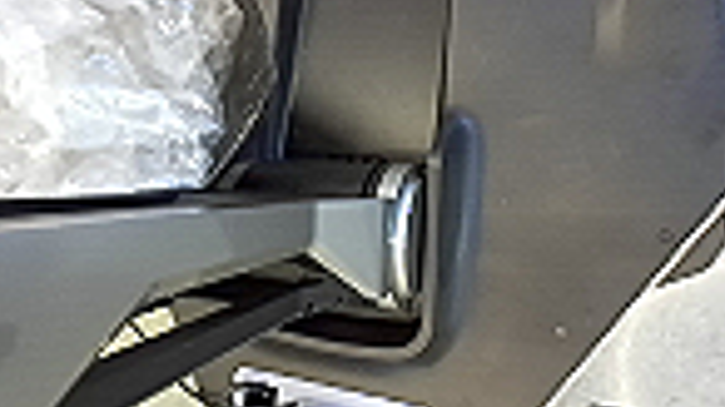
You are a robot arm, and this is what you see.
Prompt: How far is the spot at pixel (652, 394) from where the picture was taken in cm? Answer in JSON.
Response: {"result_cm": 59.7}

Prompt: I'm checking: the spot at pixel (7, 136) further than 16 cm from the camera? Answer in JSON.
Response: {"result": true}

Prompt: Tell me the distance from the viewpoint to the spot at pixel (404, 215). (in cm) Answer in JSON.
Response: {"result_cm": 33.4}

Prompt: How far away does the spot at pixel (47, 151) sit from the point where this was shot in cm? Answer in JSON.
Response: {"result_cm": 25.5}

Prompt: How far apart are the spot at pixel (47, 151) and the spot at pixel (652, 394) in real space, point to point in cm? Answer in JSON.
Response: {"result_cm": 73.0}

Prompt: At what distance from the camera does the spot at pixel (439, 384) appear in cm? Answer in JSON.
Response: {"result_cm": 39.1}

